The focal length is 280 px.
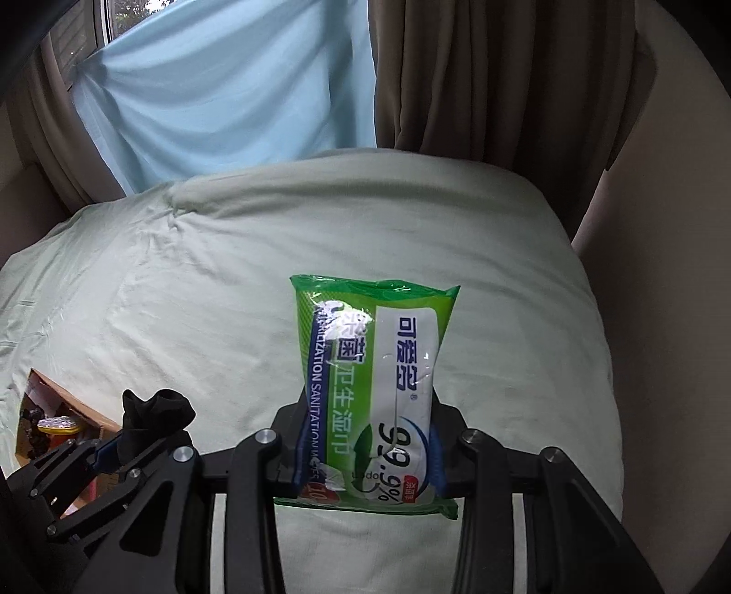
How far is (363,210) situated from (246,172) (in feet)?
0.841

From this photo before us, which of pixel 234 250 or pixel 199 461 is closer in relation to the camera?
pixel 199 461

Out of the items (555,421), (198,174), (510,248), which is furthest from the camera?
(198,174)

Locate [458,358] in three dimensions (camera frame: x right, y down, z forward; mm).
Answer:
(96, 49, 273)

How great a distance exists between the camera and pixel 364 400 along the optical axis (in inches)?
3.16

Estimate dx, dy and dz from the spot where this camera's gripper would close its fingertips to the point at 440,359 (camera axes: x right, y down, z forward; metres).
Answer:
(0.076, 0.013, 0.147)

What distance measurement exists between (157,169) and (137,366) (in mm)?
867

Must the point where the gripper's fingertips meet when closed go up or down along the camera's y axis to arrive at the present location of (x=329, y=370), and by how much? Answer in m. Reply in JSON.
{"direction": "up", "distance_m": 0.018}

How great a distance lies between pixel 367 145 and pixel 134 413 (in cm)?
76.8

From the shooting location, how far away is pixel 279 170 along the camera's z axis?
1.430 ft

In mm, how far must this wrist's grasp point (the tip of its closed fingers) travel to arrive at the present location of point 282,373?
177

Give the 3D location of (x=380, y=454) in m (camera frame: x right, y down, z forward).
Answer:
(0.005, 0.043, 0.075)

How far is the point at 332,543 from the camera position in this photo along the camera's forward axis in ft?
0.603

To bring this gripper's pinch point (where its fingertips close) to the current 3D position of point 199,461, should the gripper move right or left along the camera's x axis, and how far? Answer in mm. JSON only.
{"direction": "left", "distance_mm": 50}

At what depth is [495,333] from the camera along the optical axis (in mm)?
284

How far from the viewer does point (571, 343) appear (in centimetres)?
26.5

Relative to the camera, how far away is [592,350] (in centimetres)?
25.6

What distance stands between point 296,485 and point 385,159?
47.5 cm

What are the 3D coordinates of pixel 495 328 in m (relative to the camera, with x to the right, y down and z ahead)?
(0.145, 0.019, 0.288)

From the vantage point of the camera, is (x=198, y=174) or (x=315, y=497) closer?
(x=315, y=497)

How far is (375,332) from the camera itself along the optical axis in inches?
3.50

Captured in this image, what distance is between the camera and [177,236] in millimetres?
423

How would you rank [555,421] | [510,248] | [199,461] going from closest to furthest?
[199,461] < [555,421] < [510,248]

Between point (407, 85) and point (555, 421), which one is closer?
point (555, 421)

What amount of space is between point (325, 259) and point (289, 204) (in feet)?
0.470

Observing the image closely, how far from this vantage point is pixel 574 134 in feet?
1.214

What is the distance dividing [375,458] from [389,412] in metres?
0.015
